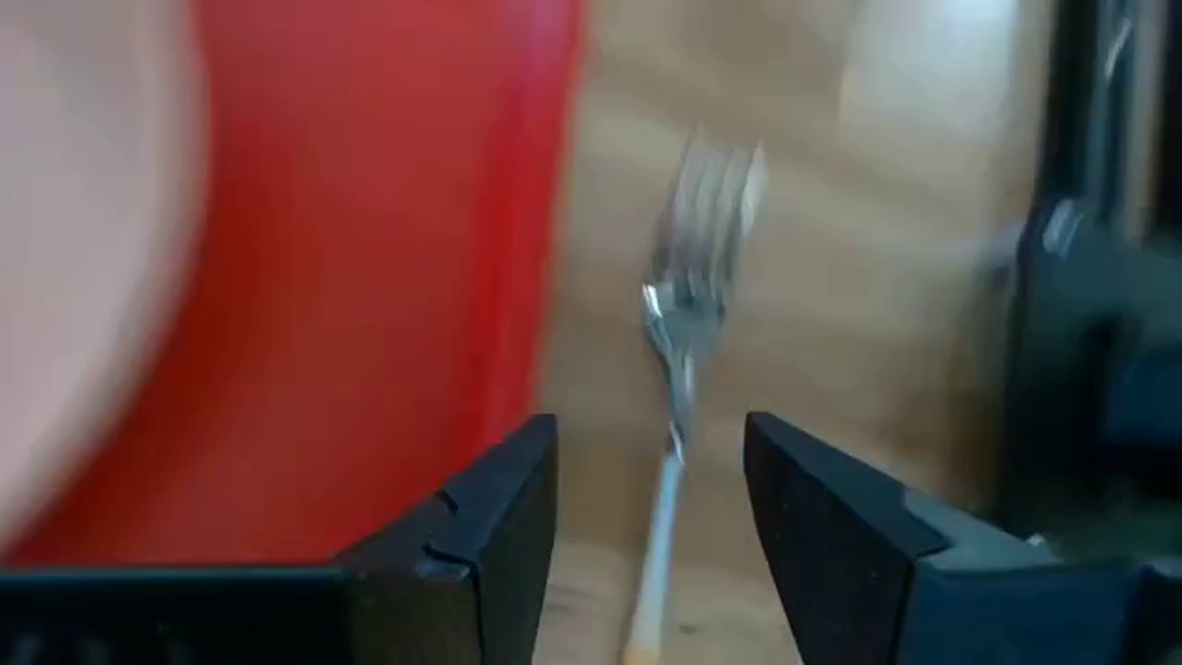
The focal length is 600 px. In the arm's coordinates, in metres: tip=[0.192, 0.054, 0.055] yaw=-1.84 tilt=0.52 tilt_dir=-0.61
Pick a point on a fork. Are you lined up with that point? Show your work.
Fork: at (686, 316)
Where the gripper would land: (587, 426)
Error right in the picture ≈ 0.033 m
Error up in the picture ≈ 0.036 m
Picture right, in the arm's axes = (cos(yaw), sin(yaw)) = (cos(-1.84), sin(-1.84)) = (-0.266, -0.964)
Picture up, in the arm's axes = (-sin(yaw), cos(yaw)) = (0.964, -0.266)
Move = error right * picture right + error up * picture up = 0.033 * (-0.266, -0.964) + 0.036 * (0.964, -0.266) = (0.026, -0.041) m
Target = tip + move = (0.192, 0.054) + (0.026, -0.041) = (0.218, 0.013) m
Distance to move = sqrt(0.026^2 + (-0.041)^2) = 0.049 m
Lined up (within 0.02 m)? 0.049 >= 0.02, so no
